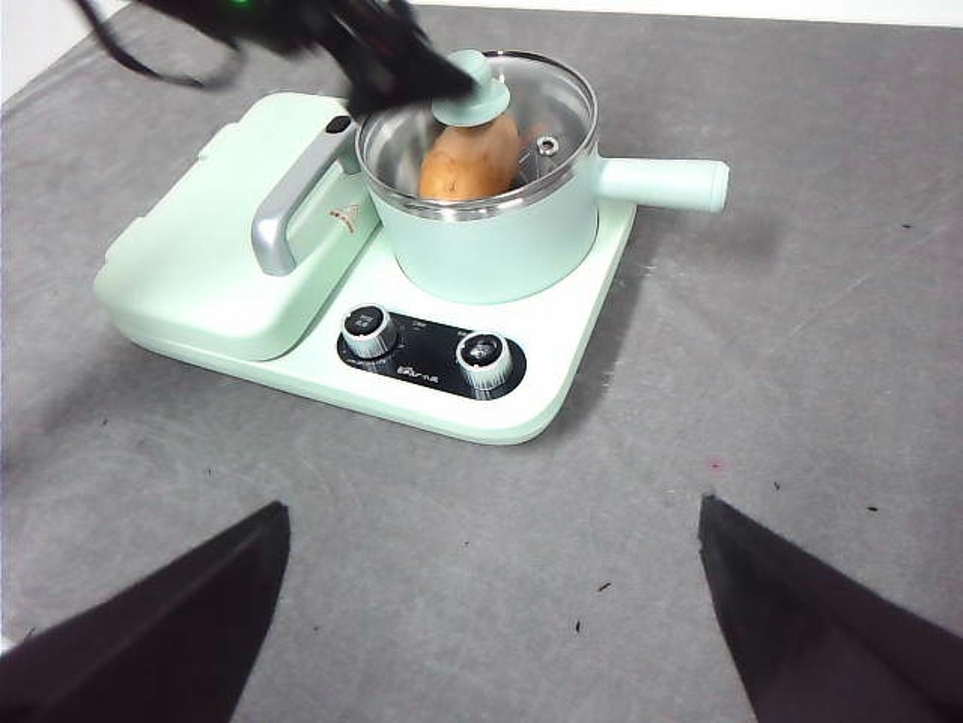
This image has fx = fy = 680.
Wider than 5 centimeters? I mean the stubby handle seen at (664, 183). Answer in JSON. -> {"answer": false}
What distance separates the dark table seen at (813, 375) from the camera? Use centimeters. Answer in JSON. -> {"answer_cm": 45.7}
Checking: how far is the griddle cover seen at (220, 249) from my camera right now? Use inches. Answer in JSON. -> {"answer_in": 19.1}
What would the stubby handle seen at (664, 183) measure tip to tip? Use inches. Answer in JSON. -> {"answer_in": 3.1}
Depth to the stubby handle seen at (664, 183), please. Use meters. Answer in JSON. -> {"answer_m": 0.424}
